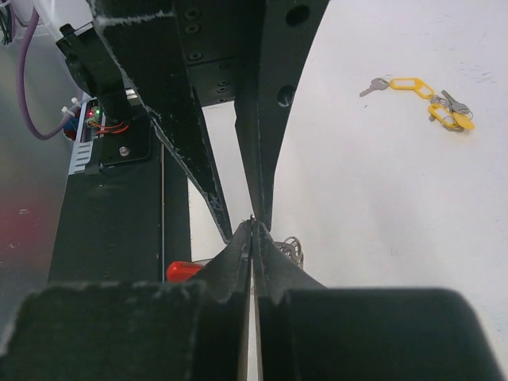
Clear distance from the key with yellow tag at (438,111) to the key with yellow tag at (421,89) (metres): 0.014
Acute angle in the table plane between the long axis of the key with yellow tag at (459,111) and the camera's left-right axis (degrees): 89
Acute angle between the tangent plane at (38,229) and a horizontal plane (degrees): 0
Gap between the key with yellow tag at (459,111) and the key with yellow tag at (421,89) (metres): 0.009
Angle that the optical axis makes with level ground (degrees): 59
